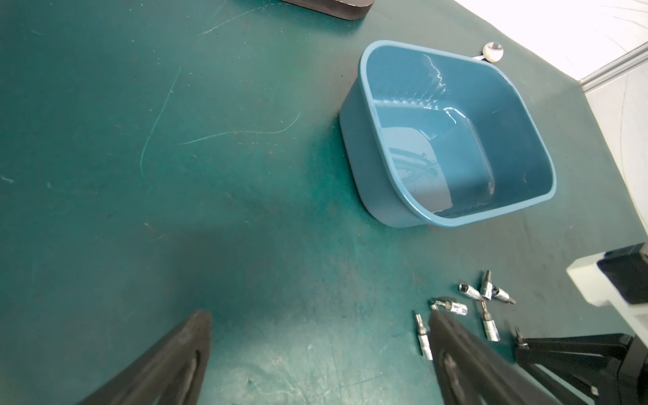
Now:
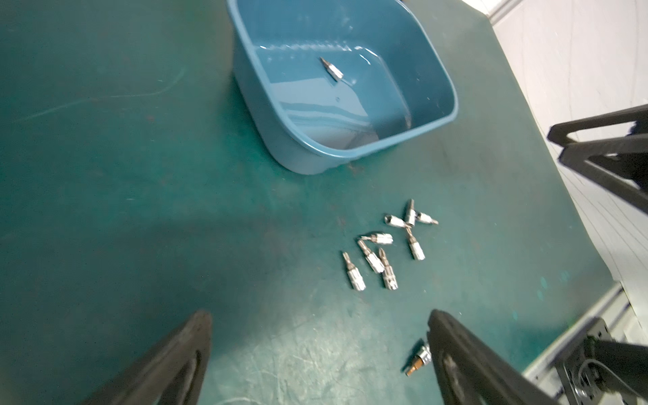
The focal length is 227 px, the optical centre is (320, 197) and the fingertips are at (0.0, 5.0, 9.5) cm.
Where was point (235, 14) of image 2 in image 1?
[363, 68]
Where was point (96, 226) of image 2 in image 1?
[220, 241]
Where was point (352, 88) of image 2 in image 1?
[430, 142]
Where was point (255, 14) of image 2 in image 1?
[376, 70]
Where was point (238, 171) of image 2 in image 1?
[331, 211]
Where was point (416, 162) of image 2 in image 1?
[495, 232]
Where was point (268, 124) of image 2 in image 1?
[368, 169]
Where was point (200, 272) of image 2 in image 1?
[289, 301]
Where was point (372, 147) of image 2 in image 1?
[470, 219]
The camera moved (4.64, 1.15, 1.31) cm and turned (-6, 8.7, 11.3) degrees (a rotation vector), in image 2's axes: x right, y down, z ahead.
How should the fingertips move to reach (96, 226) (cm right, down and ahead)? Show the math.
Match in image 1: (220, 241)
Lens distortion: small
With the camera's turn undone = (220, 241) rotated by (6, -8.7, -11.3) degrees = (188, 243)
Disparity in x = 188 - 96 = 92 px
Pixels from centre = 188 - 320 = -132 px
Depth = (focal length · move right - pixels from centre · move ahead) / disparity = (227 · 4.64 - (-132) · 1.31) / 92 = (1053.28 - (-172.92)) / 92 = 1226.2 / 92 = 13.3 cm
Right of the camera = (x - centre x) · depth / focal length = (96 - 320) · 13.3 / 227 = -13.1 cm
Down from the camera = (y - centre y) · depth / focal length = (226 - 197) · 13.3 / 227 = 1.7 cm
From the fingertips = (right, down, depth) - fingertips = (-13.1, 1.7, 13.3) - (0.0, 5.0, 9.5) = (-13.1, -3.3, 3.8) cm
Would the fingertips close on that exact spot? no
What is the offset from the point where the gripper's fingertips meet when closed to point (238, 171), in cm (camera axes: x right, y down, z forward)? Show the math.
Match in image 1: (331, 211)
Lens distortion: small
With the camera's turn undone = (331, 211) rotated by (6, -8.7, -11.3) degrees = (297, 188)
Disparity in x = 297 - 238 = 59 px
Pixels from centre = 297 - 320 = -23 px
Depth = (focal length · move right - pixels from centre · move ahead) / disparity = (227 · 4.64 - (-23) · 1.31) / 59 = (1053.28 - (-30.13)) / 59 = 1083.41 / 59 = 18.4 cm
Right of the camera = (x - centre x) · depth / focal length = (238 - 320) · 18.4 / 227 = -6.6 cm
Down from the camera = (y - centre y) · depth / focal length = (171 - 197) · 18.4 / 227 = -2.1 cm
From the fingertips = (right, down, depth) - fingertips = (-6.6, -2.1, 18.4) - (0.0, 5.0, 9.5) = (-6.6, -7.1, 8.9) cm
Would the fingertips close on that exact spot? no
